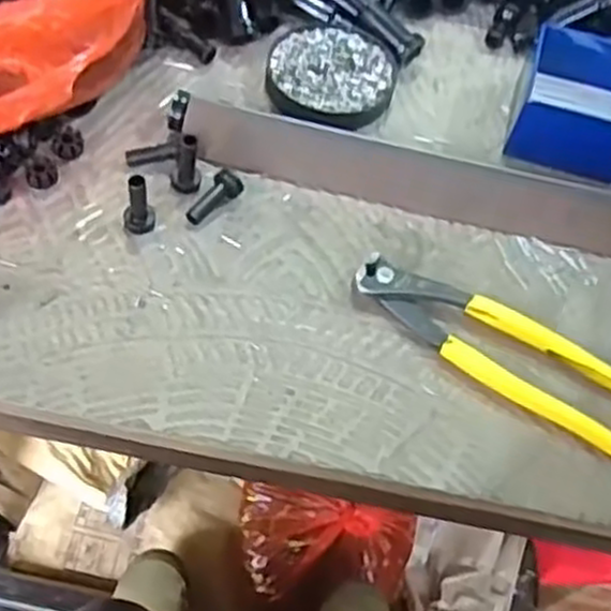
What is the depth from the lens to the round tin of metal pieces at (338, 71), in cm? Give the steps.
Opposite edges: (264, 77), (396, 77)
Actual size across the line of sight ≈ 8.6 cm
Size in the image = 396 - 264 = 132 px
Focal length ≈ 820 px
Depth = focal length × actual size / size in the image = 820 × 8.6 / 132 = 53.4 cm
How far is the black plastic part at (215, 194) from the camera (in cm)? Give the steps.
Opposite edges: (237, 176), (190, 222)
Actual size across the line of sight ≈ 3.9 cm
Size in the image = √((237 - 190)² + (222 - 176)²) = 66 px
Depth = focal length × actual size / size in the image = 820 × 3.9 / 66 = 48.5 cm
